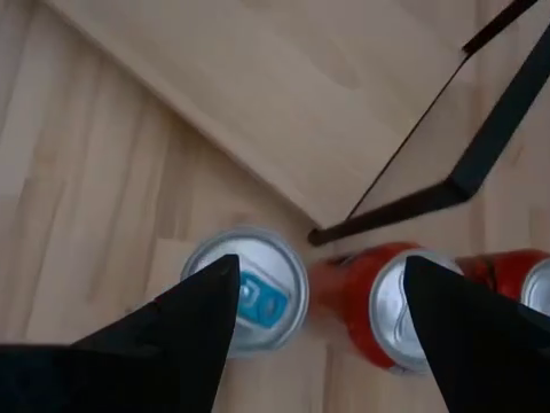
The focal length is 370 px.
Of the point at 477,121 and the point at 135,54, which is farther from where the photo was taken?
the point at 477,121

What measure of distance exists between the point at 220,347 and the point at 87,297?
20.4 centimetres

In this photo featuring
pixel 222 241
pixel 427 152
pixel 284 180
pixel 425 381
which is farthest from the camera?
pixel 427 152

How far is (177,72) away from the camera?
260 millimetres

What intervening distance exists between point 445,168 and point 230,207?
0.19m

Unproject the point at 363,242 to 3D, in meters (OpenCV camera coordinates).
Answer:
(0.071, 0.029, 0.293)

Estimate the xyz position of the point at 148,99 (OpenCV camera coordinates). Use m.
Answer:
(-0.097, -0.083, 0.291)

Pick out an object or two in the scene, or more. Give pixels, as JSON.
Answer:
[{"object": "blue-tabbed can", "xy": [248, 288]}]

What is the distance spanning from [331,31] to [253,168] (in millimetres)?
130

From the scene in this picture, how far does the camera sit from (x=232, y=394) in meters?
0.25

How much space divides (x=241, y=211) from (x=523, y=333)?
0.768 feet

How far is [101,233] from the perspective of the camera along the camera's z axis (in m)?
0.27

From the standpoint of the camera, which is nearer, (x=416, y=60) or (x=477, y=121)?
(x=416, y=60)

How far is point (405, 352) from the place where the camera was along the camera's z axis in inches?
5.72

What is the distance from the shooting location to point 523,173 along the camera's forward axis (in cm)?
33.5

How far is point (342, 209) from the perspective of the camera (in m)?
0.26

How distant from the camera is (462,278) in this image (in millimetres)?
86

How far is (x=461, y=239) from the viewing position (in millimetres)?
310
